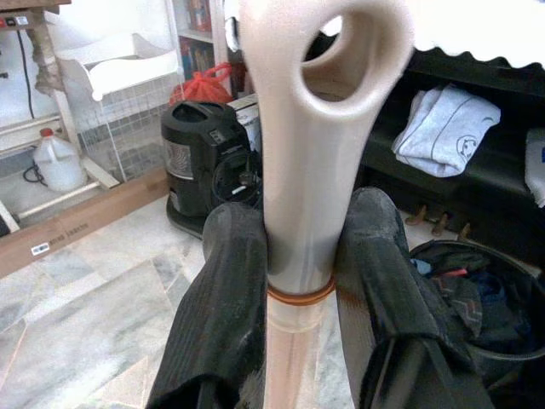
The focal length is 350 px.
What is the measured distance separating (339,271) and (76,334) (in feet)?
3.472

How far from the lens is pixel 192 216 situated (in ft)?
3.765

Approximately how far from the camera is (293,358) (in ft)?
0.429

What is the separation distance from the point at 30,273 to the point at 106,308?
31.0 centimetres

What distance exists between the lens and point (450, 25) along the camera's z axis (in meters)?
0.675

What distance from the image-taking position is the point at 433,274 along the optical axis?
74.9 cm

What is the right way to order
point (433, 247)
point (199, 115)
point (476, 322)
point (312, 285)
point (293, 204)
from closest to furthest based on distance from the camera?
point (293, 204) → point (312, 285) → point (476, 322) → point (433, 247) → point (199, 115)

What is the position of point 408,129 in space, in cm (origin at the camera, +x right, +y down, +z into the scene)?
(30.0, -16.3, 76.2)

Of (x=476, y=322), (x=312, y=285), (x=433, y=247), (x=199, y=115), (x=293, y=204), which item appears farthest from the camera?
(x=199, y=115)

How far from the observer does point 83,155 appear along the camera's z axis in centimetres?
147.7

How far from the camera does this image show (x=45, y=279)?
3.505 ft

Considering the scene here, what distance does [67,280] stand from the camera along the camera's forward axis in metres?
1.063

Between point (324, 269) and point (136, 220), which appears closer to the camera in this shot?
point (324, 269)

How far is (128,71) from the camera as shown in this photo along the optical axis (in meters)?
1.184

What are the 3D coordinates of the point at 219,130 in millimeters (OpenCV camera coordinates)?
(-156, -210, 1002)

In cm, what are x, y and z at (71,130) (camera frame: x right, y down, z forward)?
(-81.9, -29.4, 139.7)

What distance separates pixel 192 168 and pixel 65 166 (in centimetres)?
63.8

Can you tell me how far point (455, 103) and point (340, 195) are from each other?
0.823m

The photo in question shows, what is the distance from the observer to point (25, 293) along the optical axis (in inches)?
40.52

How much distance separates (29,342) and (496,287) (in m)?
1.138

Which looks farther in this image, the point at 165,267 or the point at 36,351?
the point at 165,267

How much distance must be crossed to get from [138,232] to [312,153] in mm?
1263

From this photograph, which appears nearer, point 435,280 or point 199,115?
point 435,280
